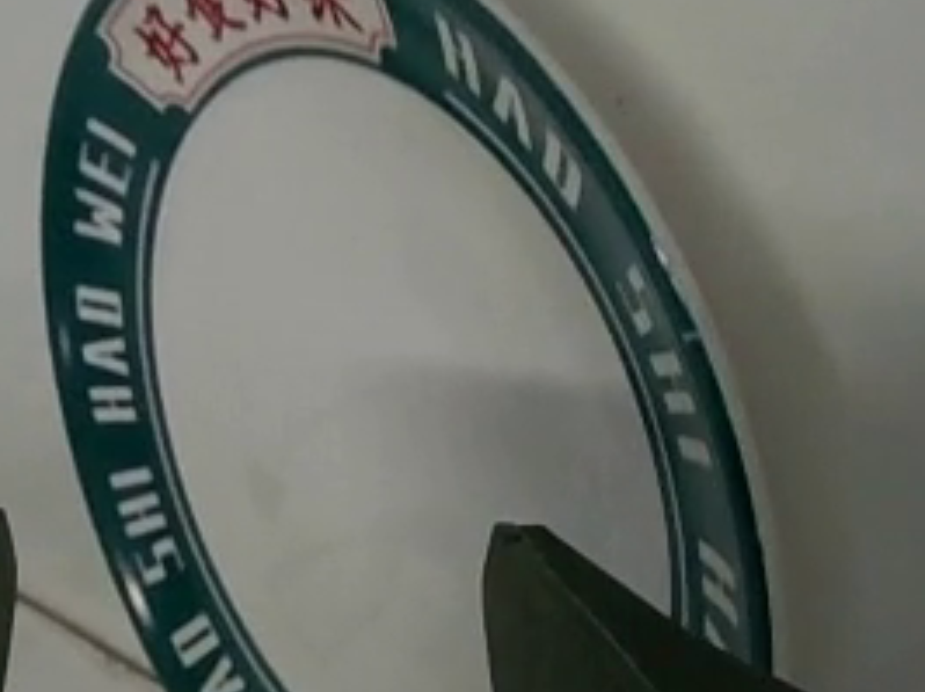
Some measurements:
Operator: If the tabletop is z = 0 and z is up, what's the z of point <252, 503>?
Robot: roughly 0.0 centimeters
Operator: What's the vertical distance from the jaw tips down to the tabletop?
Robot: roughly 5.8 centimeters
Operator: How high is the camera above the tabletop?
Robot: roughly 12.7 centimeters
